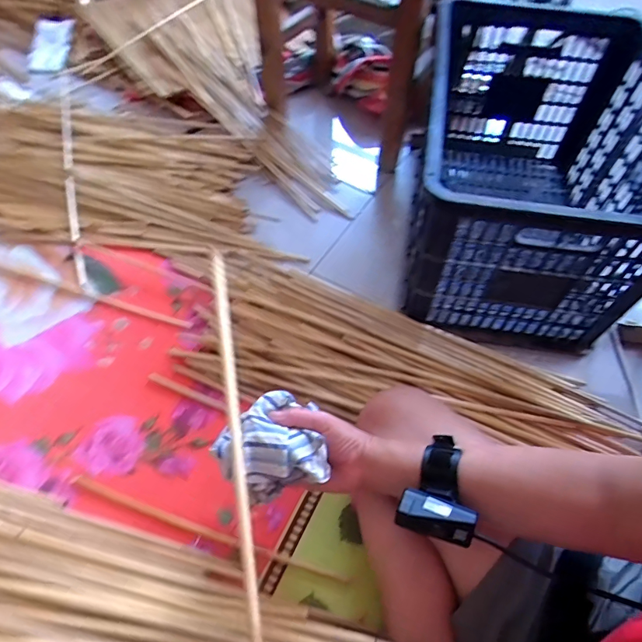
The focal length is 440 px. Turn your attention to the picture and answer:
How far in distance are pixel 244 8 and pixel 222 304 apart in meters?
1.12

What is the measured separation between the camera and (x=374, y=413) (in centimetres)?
52.9

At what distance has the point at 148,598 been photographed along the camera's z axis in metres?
0.47

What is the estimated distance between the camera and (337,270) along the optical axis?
2.800ft

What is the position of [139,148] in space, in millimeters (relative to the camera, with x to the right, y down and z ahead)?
(-362, -345, 940)

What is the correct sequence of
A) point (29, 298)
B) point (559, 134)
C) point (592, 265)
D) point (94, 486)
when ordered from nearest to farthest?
point (592, 265) → point (94, 486) → point (29, 298) → point (559, 134)

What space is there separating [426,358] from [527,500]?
296mm

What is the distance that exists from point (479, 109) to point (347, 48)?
1.361ft

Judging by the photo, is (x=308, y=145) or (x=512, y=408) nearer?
(x=512, y=408)

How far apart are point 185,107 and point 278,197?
14.45 inches

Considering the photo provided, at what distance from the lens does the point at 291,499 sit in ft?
1.81

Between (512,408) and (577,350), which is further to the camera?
(577,350)

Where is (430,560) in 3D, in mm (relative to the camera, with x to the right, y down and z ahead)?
(115, 252, 437)

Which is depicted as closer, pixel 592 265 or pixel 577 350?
pixel 592 265

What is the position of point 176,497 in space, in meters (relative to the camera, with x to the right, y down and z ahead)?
(-0.187, 0.233, 0.571)

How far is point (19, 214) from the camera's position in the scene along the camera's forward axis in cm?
85.0

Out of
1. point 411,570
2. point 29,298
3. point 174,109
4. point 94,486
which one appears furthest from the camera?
point 174,109

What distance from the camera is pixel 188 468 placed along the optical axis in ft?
1.95

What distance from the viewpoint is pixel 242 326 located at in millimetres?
691

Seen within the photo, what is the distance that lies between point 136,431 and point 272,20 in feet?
2.48

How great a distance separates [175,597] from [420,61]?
2.905ft

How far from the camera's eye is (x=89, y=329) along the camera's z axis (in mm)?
725

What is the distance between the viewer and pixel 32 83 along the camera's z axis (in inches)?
44.87
